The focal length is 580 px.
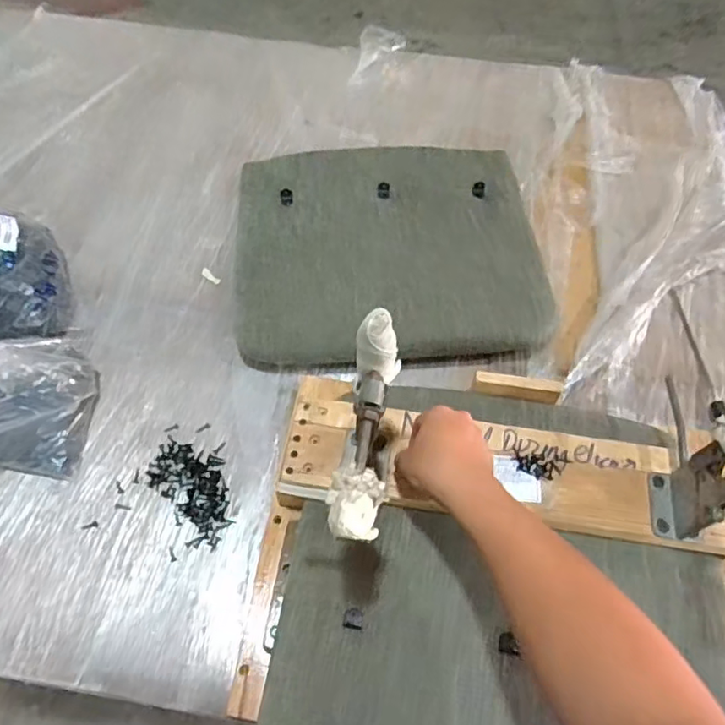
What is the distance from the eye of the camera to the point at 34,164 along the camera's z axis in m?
0.989

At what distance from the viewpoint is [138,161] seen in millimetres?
998

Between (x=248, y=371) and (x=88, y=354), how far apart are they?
0.222 metres

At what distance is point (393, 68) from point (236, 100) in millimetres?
317

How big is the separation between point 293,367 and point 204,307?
0.174 meters

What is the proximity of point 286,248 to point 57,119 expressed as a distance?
56.1cm

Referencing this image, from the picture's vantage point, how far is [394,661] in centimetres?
55.4

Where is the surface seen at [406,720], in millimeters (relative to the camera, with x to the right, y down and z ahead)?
(40, 322, 527)

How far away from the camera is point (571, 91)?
110.7 cm

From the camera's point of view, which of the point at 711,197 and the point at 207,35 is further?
the point at 207,35

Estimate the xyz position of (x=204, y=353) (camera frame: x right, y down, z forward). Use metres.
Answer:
(-0.221, -0.012, 0.821)

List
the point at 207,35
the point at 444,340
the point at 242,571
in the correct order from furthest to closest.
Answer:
1. the point at 207,35
2. the point at 444,340
3. the point at 242,571

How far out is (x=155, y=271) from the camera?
2.892ft

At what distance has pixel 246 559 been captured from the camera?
671 millimetres

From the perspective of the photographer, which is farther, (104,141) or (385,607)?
(104,141)

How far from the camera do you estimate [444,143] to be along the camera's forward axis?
103.8 centimetres

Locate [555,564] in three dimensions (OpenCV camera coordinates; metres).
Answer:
(0.137, 0.143, 0.415)

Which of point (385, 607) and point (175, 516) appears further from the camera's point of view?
point (175, 516)

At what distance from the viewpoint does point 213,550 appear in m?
0.679

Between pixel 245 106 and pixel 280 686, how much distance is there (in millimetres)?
946

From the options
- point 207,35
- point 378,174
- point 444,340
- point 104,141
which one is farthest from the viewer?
point 207,35

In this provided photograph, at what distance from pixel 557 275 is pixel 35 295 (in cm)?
73.5

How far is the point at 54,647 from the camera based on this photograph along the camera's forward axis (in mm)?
630
